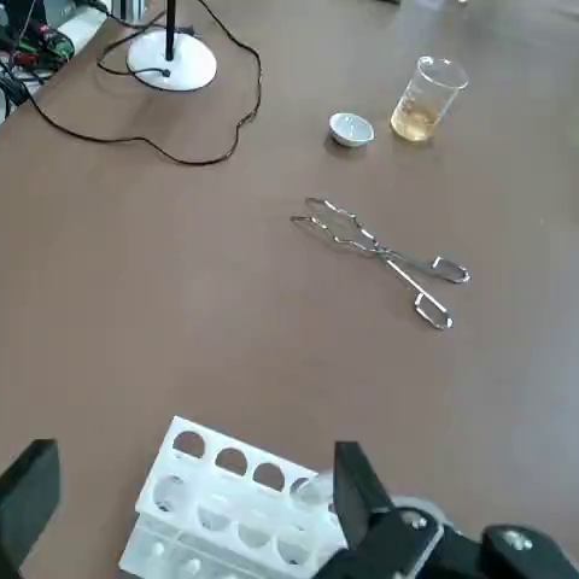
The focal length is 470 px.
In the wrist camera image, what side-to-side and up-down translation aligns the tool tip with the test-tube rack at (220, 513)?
Right: 0.003 metres / down: 0.117 metres.
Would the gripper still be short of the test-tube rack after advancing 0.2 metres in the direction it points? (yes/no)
No.
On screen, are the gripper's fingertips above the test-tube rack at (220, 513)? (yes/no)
Yes.
